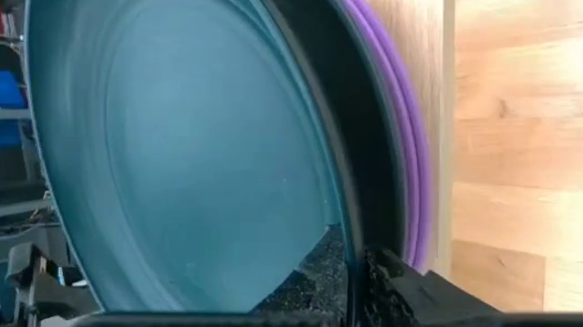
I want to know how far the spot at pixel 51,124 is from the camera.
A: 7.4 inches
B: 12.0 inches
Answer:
A
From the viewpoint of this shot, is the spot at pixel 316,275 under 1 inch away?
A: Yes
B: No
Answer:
B
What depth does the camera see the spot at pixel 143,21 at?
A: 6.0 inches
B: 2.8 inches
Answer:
A
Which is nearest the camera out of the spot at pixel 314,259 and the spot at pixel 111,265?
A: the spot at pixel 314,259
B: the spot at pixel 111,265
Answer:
A
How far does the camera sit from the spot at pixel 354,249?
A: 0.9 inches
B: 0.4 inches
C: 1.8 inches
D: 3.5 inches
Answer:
D
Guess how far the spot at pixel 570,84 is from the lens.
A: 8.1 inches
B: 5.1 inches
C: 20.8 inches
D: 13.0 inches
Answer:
A
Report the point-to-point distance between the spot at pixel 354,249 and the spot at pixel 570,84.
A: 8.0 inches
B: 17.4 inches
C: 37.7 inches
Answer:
A
